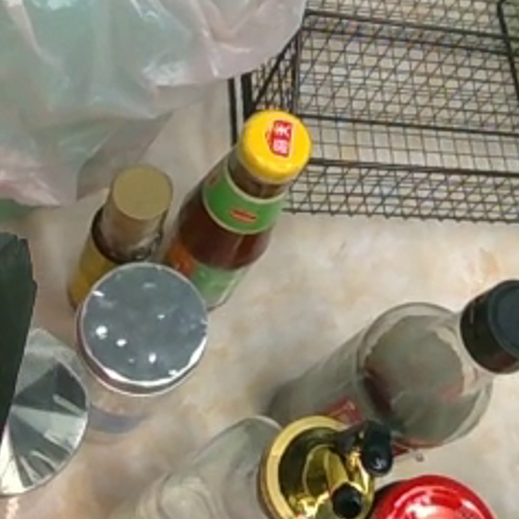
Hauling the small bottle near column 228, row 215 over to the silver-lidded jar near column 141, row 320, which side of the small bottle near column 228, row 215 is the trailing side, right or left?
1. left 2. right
2
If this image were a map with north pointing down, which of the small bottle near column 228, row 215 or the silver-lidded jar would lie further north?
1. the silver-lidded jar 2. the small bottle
1
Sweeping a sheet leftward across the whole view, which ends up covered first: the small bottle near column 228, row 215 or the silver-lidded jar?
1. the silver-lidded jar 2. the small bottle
2
